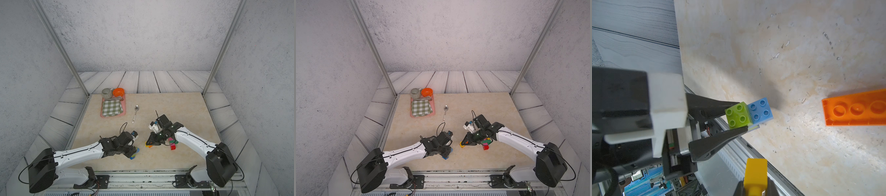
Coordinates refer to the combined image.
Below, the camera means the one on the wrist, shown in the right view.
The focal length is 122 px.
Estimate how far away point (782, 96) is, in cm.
20.0
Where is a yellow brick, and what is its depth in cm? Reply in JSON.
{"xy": [755, 175], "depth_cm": 8.4}
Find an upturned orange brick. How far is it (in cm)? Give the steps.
Position in the image: (863, 107)
Endpoints: (862, 92), (865, 125)
Span in pixels = sqrt((865 - 862)^2 + (125 - 92)^2) = 33 px
Actual span: about 3.2 cm
Distance from the camera = focal length * actual span / span in pixels = 122 * 3.2 / 33 = 11.8 cm
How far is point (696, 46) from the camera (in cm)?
37.9
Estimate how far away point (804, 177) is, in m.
0.207
